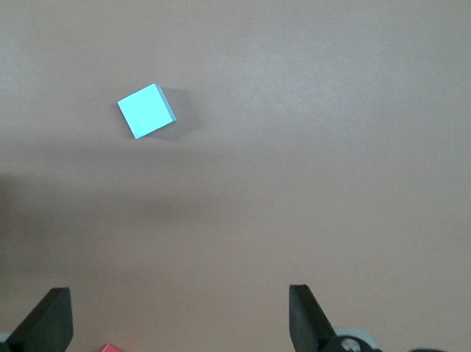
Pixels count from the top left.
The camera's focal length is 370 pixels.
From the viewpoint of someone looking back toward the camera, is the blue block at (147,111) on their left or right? right
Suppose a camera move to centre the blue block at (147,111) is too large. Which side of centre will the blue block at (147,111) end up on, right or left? right
